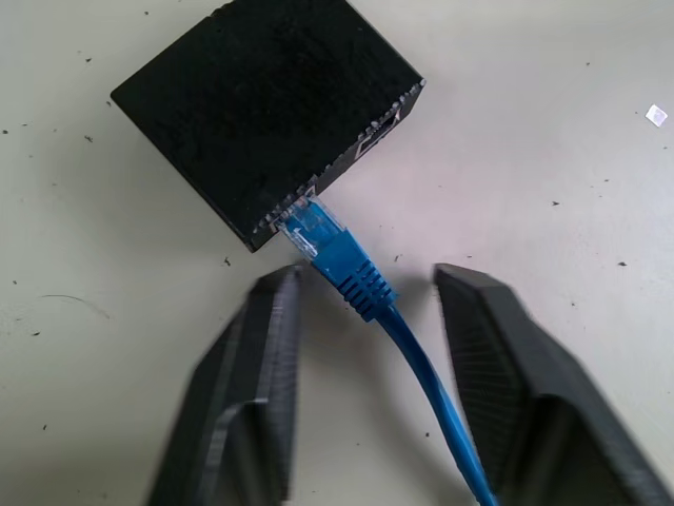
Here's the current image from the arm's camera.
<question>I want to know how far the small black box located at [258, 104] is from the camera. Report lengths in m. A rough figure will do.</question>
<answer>From where the picture was taken, the small black box located at [258, 104] is about 0.09 m away.</answer>
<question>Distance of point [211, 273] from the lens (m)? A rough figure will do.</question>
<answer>From the lens, point [211, 273] is about 0.10 m away.</answer>
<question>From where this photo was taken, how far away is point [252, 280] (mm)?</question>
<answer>Relative to the camera, point [252, 280] sits at a depth of 102 mm.</answer>
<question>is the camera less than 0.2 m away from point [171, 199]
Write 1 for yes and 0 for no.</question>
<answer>1</answer>
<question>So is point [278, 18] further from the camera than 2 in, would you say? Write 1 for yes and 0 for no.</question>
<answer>1</answer>
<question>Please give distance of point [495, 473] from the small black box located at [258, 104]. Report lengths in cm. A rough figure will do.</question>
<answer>From point [495, 473] to the small black box located at [258, 104] it is 9 cm.</answer>
